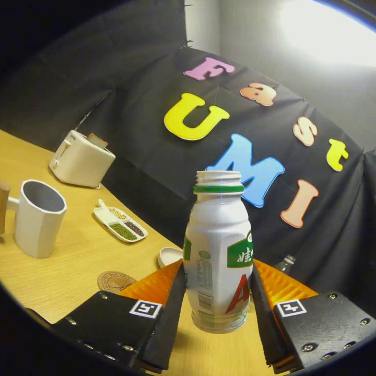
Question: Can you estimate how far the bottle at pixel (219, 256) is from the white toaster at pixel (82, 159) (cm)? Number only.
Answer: 62.2

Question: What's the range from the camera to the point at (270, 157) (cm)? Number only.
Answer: 83.2

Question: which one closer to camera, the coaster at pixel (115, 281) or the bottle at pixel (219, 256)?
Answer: bottle

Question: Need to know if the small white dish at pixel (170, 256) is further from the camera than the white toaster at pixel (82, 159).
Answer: no

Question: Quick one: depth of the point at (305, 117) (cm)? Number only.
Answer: 85.7

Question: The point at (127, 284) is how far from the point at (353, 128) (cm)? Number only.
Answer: 171.3

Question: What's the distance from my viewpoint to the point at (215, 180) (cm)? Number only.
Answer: 11.4

